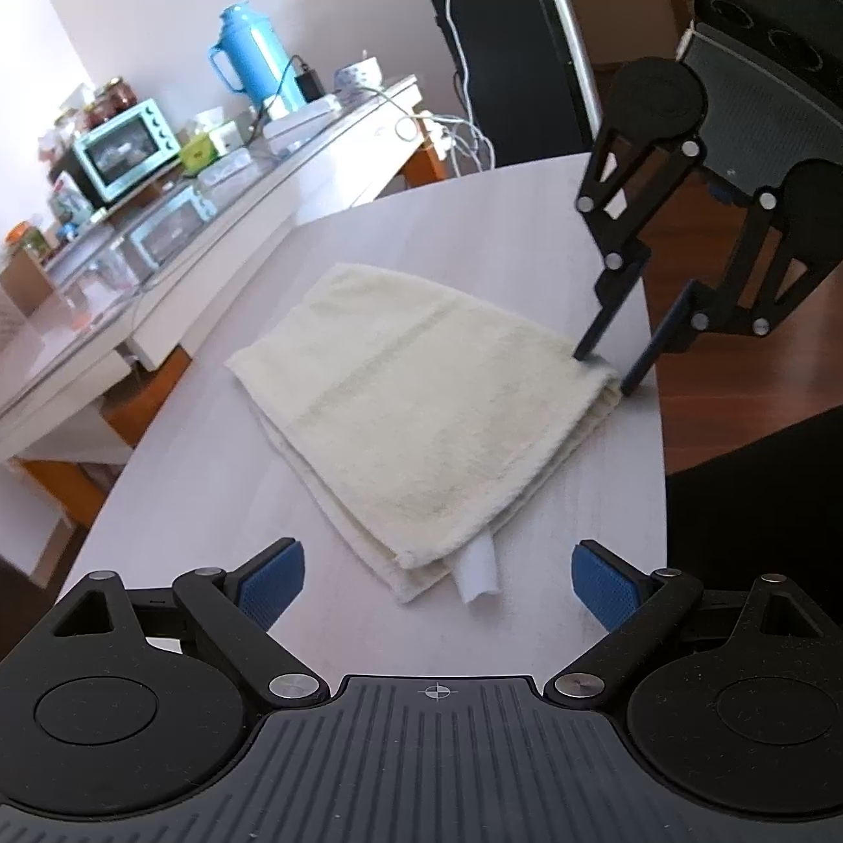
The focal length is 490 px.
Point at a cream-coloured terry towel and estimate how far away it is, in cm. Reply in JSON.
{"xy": [422, 411], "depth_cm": 25.9}
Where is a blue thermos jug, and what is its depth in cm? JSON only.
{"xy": [249, 42], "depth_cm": 76.3}
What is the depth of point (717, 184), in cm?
15.6
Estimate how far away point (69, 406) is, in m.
0.355
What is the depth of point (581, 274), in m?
0.292
